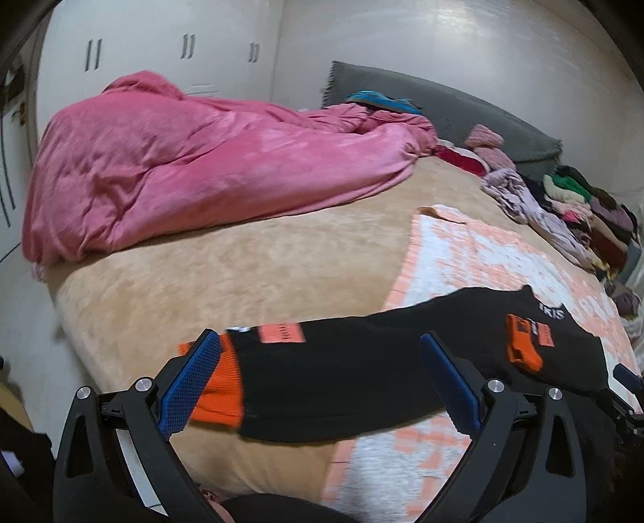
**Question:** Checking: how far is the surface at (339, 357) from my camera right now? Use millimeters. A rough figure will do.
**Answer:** The depth is 224 millimeters.

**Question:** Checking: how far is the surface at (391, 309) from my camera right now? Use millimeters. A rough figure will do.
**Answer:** The depth is 299 millimeters.

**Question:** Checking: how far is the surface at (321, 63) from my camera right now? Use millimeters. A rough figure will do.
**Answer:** The depth is 1843 millimeters.

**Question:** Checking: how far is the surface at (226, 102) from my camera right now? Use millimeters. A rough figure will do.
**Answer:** The depth is 612 millimeters.

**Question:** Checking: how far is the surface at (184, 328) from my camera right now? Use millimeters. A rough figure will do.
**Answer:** The depth is 232 millimeters.

